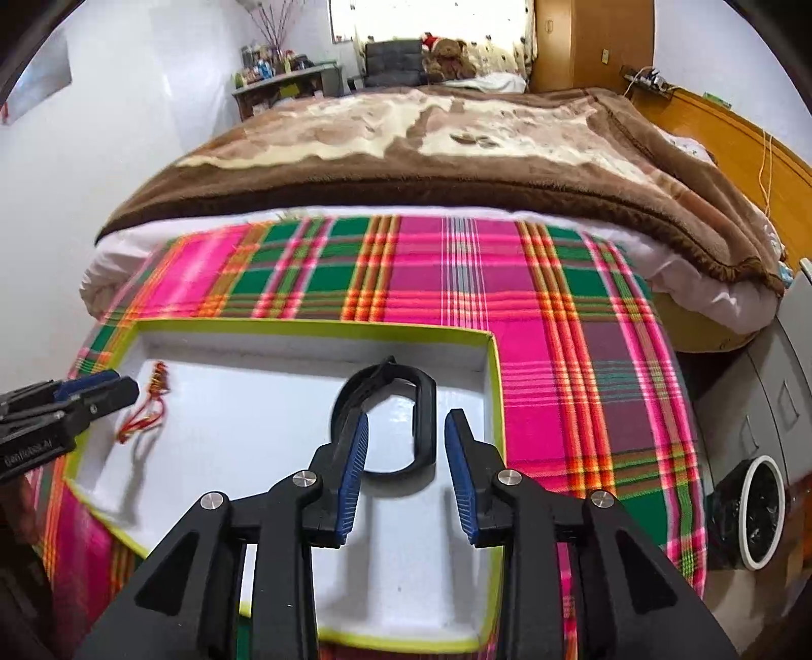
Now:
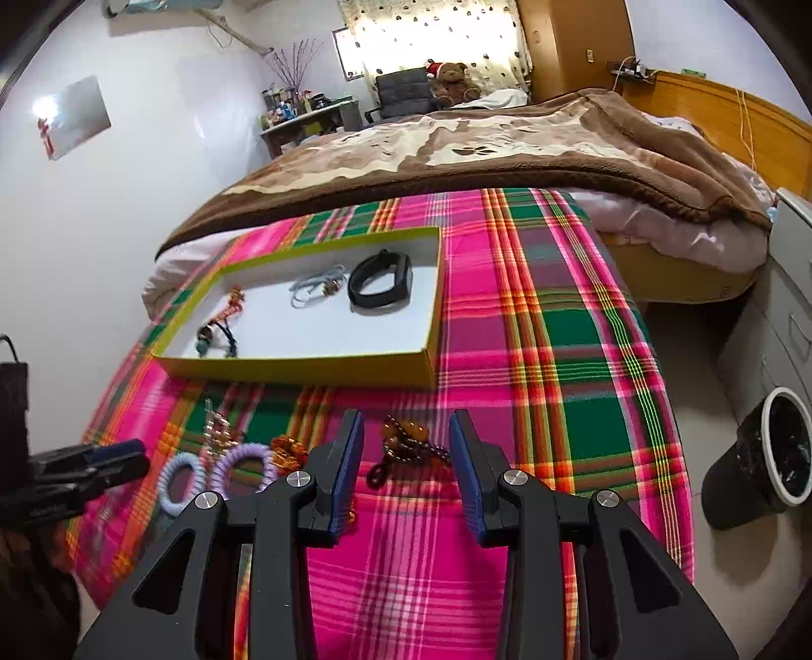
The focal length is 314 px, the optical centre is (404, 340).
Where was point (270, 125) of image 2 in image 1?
[244, 84]
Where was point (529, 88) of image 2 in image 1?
[529, 76]
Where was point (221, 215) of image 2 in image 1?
[166, 197]
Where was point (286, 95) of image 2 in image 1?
[267, 54]
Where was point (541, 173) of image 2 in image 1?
[576, 199]
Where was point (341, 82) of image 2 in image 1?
[328, 45]
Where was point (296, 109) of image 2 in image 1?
[275, 69]
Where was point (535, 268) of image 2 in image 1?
[609, 407]
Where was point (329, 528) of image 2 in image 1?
on the gripper
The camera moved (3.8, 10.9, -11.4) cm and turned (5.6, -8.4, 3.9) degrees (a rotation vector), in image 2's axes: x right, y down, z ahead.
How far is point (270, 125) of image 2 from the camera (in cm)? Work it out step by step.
In image 1: (244, 84)
Lens distortion: too large to triangulate
Estimated depth ≈ 192.8 cm
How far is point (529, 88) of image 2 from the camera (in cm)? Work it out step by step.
In image 1: (529, 76)
Lens distortion: too large to triangulate
Estimated depth ≈ 170.0 cm
